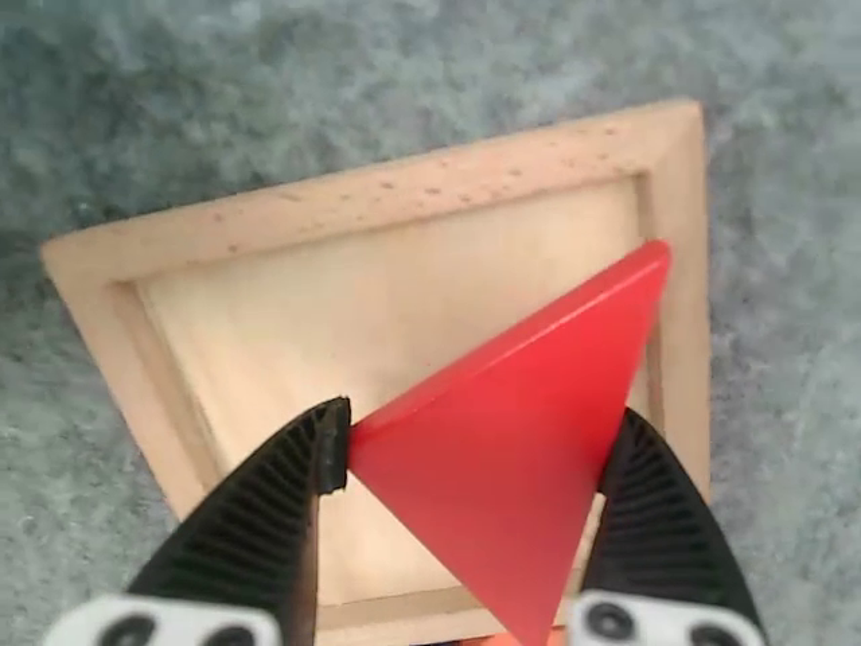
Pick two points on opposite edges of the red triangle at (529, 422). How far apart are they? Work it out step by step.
Physical size ≈ 3.8 cm
Endpoints: (418, 385), (608, 449)
Size in pixels = √((608 − 418)² + (449 − 385)²) = 200 px
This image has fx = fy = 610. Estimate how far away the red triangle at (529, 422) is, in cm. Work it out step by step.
Distance = focal length × physical size / size in pixels = 610 × 3.8 / 200 = 11.6 cm
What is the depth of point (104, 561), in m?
0.160
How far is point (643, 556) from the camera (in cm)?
8.7
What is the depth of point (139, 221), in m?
0.119
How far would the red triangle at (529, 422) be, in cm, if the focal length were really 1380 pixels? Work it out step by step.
Distance = focal length × physical size / size in pixels = 1380 × 3.8 / 200 = 26.2 cm
